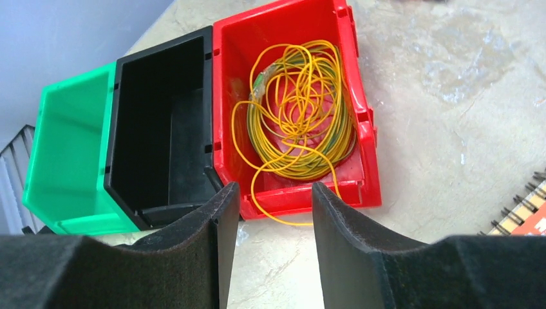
The depth of the spot at pixel (339,64) is 24 cm.
By my estimate, the spot at pixel (472,233) is 22 cm from the camera.
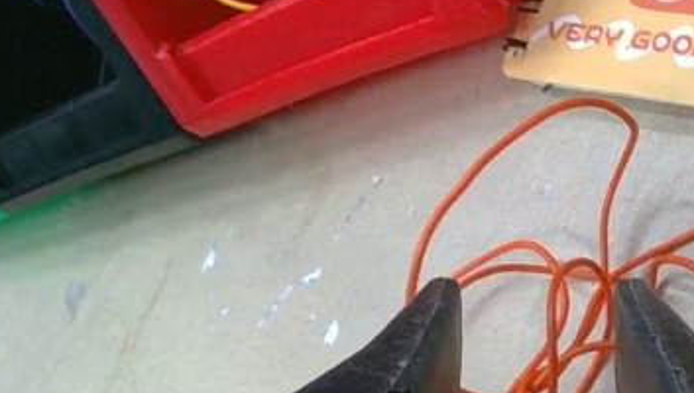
The depth of the spot at pixel (2,315) is 41 cm.
By my estimate, the spot at pixel (291,260) is 28 cm from the camera.
